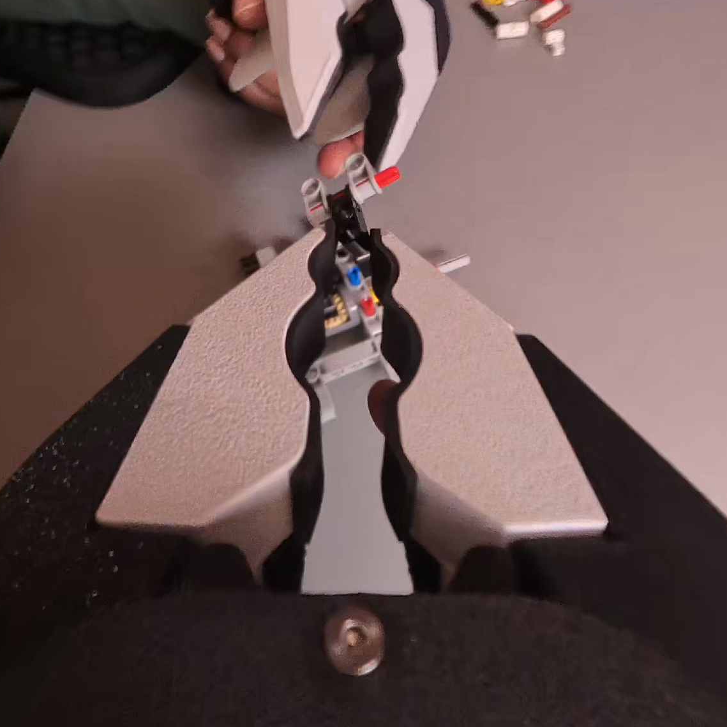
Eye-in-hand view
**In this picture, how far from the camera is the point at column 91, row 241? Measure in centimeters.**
26.1

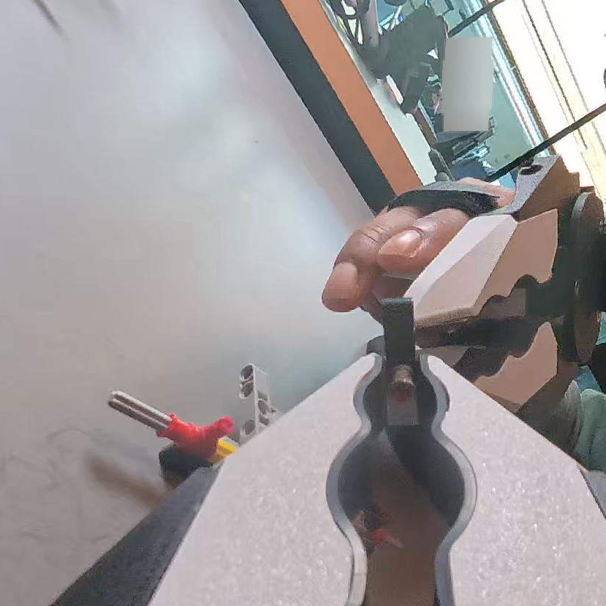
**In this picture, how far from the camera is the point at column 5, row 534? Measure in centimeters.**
12.4

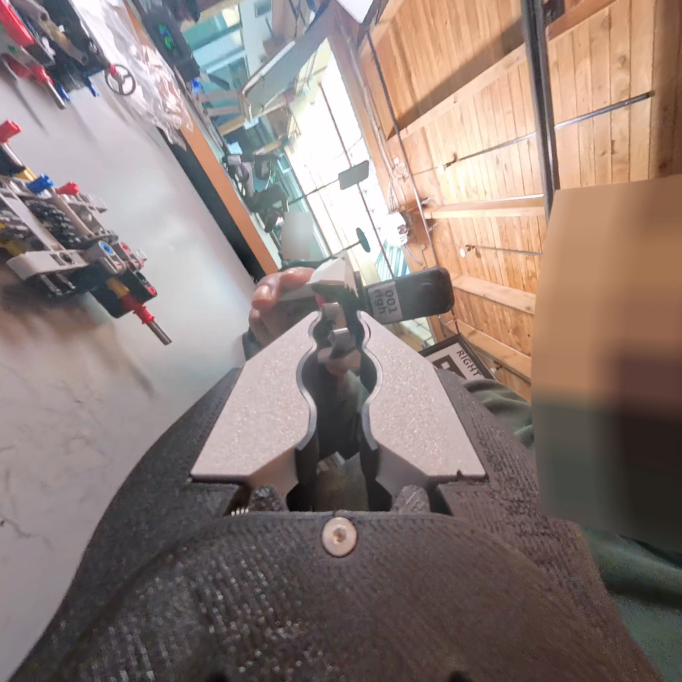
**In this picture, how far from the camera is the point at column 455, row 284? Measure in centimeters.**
499.8

